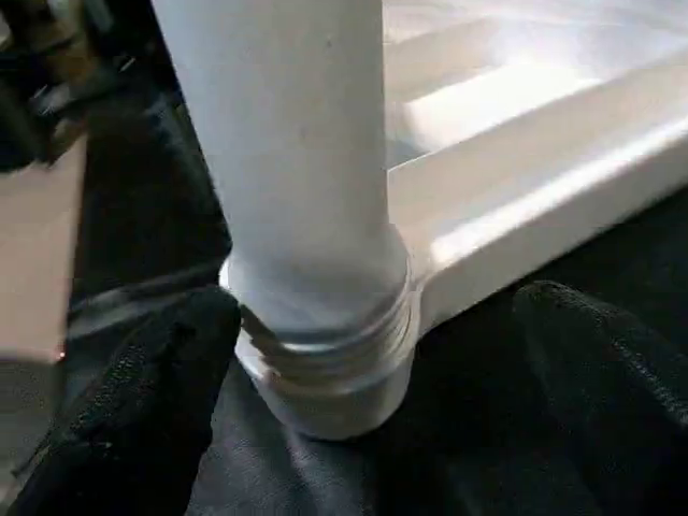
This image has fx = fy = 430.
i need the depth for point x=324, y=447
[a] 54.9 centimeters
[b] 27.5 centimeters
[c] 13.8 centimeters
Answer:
c
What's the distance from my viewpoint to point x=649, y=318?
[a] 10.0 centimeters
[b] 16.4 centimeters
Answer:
b
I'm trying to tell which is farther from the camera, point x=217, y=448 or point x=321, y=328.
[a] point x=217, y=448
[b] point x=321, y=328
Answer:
a
